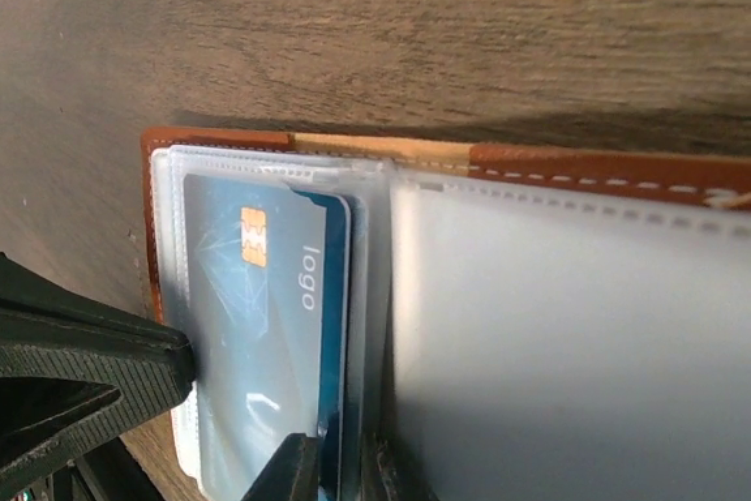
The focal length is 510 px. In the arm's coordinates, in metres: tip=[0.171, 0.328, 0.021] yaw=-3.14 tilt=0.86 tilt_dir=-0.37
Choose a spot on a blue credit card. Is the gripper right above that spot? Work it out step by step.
Blue credit card: at (269, 247)
Going straight down, the gripper lands at: (339, 464)
Gap right in the picture ≈ -0.018 m
Gap up in the picture ≈ 0.040 m
Picture right, in the arm's axes = (cos(yaw), sin(yaw)) = (cos(-3.14), sin(-3.14)) = (-1.000, -0.002)
Picture up, in the arm's axes = (-sin(yaw), cos(yaw)) = (0.002, -1.000)
Move = gap right · picture right + gap up · picture up = -0.018 · (-1.000, -0.002) + 0.040 · (0.002, -1.000) = (0.018, -0.040) m
Goal = tip + move = (0.171, 0.328) + (0.018, -0.040) = (0.189, 0.288) m
Distance to move = √(0.018² + (-0.040)²) = 0.044 m
Lined up (within 0.02 m)? 0.044 ≥ 0.02, so no
